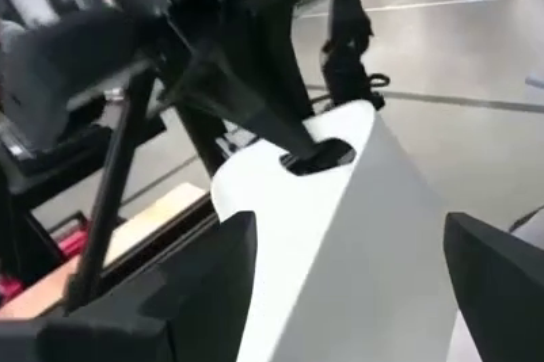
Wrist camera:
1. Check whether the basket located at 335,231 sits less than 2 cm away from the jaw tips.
nope
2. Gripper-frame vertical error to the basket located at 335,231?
down 2.1 cm
